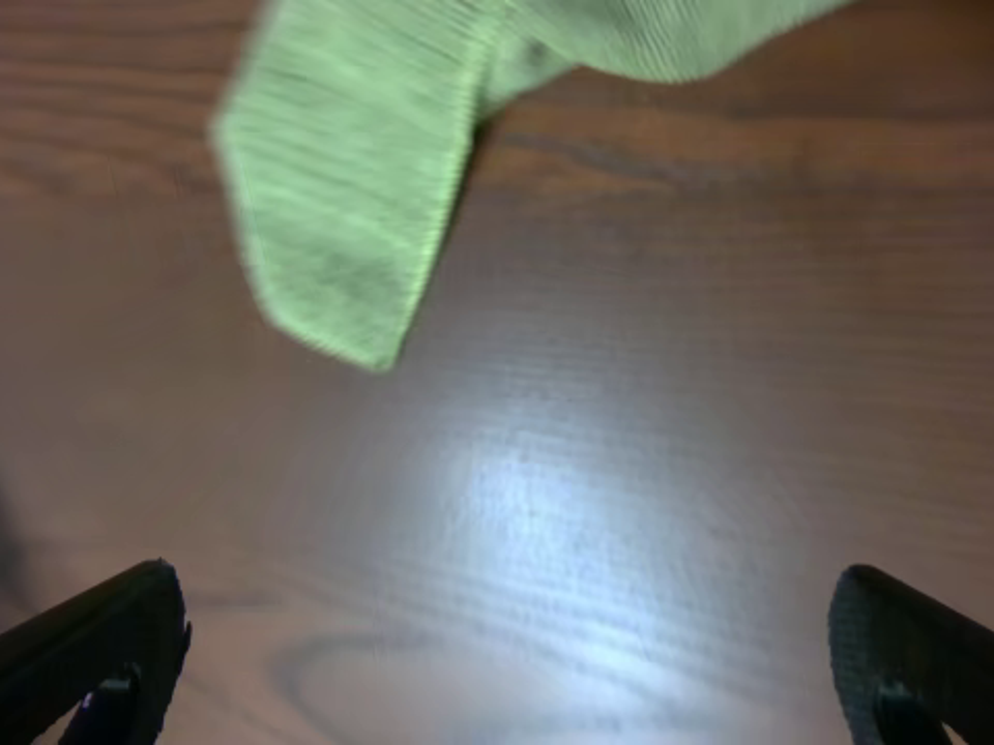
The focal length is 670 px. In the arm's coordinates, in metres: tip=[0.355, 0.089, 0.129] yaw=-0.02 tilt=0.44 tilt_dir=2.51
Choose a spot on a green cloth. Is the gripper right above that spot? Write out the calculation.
Green cloth: pixel (373, 75)
Where the gripper would land: (655, 405)
Offset right in the image ≈ -0.088 m
Offset up in the image ≈ 0.105 m
Image right, in the arm's axes = (cos(yaw), sin(yaw)) = (cos(-0.02), sin(-0.02)) = (1.000, -0.020)
Image up, in the arm's axes = (-sin(yaw), cos(yaw)) = (0.020, 1.000)
Move = offset right × image right + offset up × image up = -0.088 × (1.000, -0.020) + 0.105 × (0.020, 1.000) = (-0.086, 0.107) m
Target = tip + move = (0.355, 0.089) + (-0.086, 0.107) = (0.269, 0.196) m
Distance to move = √((-0.086)² + 0.107²) = 0.137 m
Lined up (within 0.02 m)? 0.137 ≥ 0.02, so no
